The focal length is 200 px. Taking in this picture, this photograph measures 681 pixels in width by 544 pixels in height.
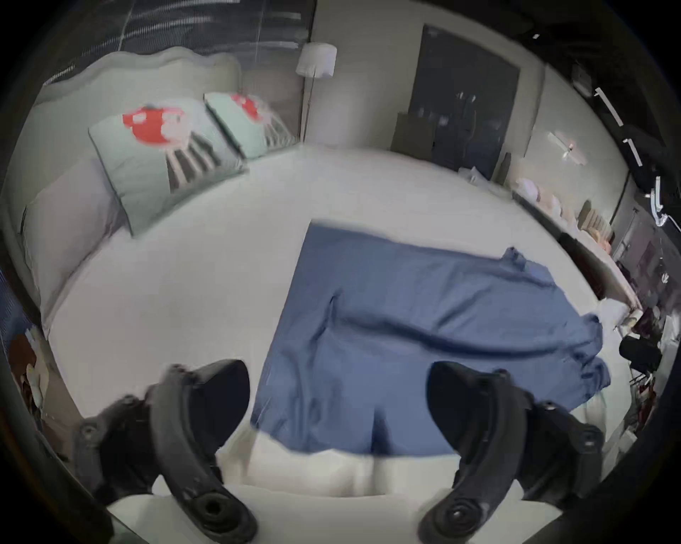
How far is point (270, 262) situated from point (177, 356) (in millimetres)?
178

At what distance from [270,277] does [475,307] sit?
30.1 centimetres

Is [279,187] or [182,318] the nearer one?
[182,318]

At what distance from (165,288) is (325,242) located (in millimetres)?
262

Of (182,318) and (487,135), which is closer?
(182,318)

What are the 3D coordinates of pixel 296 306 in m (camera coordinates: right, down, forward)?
(-0.053, 0.041, 0.234)

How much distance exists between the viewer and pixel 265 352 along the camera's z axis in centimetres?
18.7

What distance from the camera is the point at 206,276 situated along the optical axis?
245 millimetres

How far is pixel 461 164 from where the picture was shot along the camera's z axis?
2.239m

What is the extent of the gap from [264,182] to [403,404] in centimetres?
59.8

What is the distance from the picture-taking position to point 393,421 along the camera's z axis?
0.151 metres

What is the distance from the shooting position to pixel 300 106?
189.5 cm

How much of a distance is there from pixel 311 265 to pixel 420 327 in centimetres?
16.9

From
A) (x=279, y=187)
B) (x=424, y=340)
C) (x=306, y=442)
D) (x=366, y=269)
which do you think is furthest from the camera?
(x=279, y=187)

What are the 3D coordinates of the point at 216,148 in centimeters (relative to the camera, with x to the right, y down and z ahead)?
(-34.4, -34.1, 42.2)

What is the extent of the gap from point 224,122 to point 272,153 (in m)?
0.266

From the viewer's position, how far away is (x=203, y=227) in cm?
32.6

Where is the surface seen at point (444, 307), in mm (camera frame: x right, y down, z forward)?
(143, 49, 253)

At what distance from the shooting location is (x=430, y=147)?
1.524 metres

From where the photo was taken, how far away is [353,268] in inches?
11.49

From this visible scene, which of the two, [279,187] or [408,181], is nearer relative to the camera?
[279,187]

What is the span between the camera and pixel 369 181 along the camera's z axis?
0.631m

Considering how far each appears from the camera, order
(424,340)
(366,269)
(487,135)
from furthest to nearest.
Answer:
(487,135)
(366,269)
(424,340)
